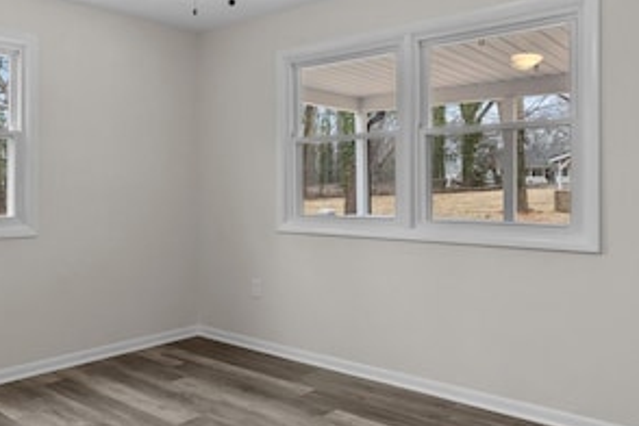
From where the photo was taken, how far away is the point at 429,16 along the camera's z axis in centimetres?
389

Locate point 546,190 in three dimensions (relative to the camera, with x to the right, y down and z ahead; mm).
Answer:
(1191, -127, 3642)

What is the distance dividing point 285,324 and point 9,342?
1.88 meters

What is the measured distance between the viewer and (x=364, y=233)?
4.21m

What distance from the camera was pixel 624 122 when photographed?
3.31 meters

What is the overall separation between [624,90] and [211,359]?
298 centimetres

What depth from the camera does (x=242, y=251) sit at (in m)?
4.85

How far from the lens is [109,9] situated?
4372 mm

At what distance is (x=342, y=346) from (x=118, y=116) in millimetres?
2271

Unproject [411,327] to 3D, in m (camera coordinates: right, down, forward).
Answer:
(0.53, 0.69, 4.01)

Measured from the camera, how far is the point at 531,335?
11.8 feet

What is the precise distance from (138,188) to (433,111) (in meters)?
2.19

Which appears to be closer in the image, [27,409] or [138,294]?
[27,409]

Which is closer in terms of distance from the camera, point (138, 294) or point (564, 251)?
point (564, 251)

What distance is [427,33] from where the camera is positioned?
12.9ft

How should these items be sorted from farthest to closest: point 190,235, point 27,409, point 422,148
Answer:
point 190,235, point 422,148, point 27,409

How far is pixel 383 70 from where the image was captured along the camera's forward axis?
4.23 metres

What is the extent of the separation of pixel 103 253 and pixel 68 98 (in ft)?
3.67

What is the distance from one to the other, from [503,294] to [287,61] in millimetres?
2142

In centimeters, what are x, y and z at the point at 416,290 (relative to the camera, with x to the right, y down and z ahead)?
(56, 46, 399)

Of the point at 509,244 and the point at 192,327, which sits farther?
the point at 192,327

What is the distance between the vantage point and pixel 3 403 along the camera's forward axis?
3.45 m

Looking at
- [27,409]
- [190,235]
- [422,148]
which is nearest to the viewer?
[27,409]
